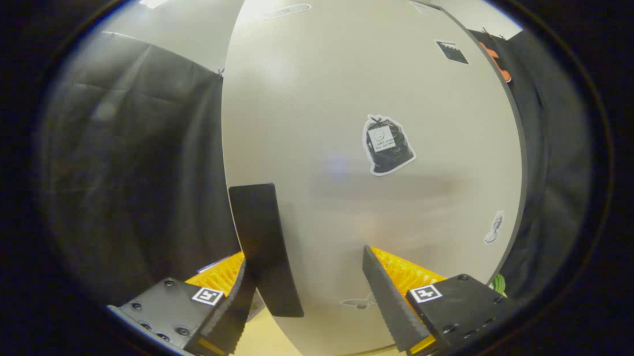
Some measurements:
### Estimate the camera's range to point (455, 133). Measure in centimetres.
14.5cm

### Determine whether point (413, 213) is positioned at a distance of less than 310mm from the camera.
Yes

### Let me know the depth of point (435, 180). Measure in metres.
0.148m

